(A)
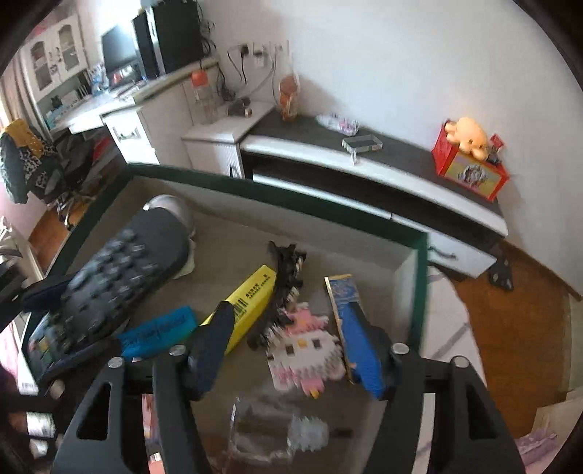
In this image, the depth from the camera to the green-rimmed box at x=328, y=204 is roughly 0.14 metres.
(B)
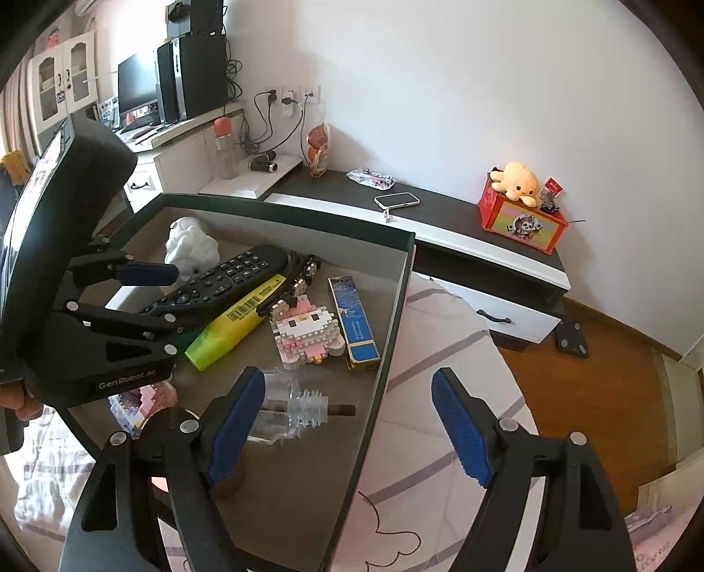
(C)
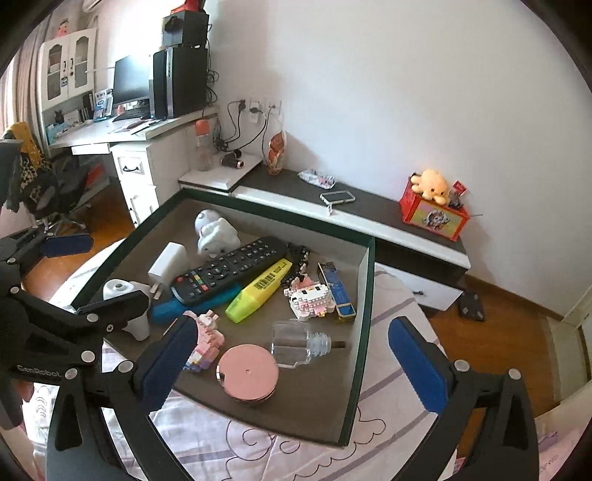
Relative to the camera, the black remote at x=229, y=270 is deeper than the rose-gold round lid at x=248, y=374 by 0.10 metres.
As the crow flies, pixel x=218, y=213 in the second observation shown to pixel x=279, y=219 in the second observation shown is 0.07 metres.
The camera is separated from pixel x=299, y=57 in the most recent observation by 0.77 metres.
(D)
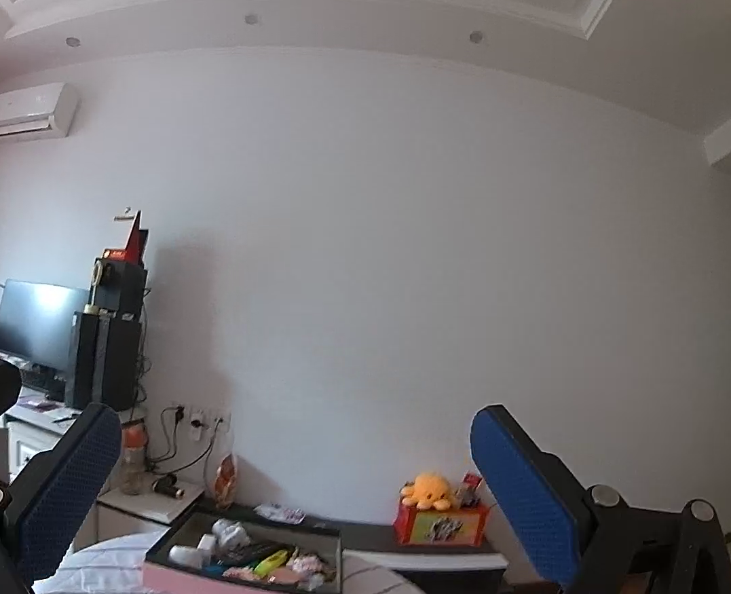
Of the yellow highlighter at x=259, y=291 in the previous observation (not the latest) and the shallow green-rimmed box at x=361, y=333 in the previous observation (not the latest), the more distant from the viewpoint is the yellow highlighter.
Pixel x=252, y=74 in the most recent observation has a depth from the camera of 1.82 metres.
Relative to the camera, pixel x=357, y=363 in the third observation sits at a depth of 0.17 metres.
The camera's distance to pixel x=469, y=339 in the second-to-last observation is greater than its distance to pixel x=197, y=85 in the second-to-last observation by 0.15 metres.
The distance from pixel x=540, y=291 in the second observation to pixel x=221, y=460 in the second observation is 1.10 metres.
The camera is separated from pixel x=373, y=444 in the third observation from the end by 0.15 metres.
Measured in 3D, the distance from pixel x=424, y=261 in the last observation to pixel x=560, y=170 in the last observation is 0.88 metres.
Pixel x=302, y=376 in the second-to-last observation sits 0.19 metres from the camera.
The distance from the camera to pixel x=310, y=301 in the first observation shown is 0.16 metres.
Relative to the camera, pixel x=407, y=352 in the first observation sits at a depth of 0.07 metres.
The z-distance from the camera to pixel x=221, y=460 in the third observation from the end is 0.06 metres.
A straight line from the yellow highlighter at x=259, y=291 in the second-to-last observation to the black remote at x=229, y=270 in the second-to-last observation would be 0.04 metres long.
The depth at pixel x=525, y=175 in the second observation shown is 0.69 metres.
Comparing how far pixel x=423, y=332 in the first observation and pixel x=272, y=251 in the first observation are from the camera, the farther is pixel x=272, y=251 in the first observation.
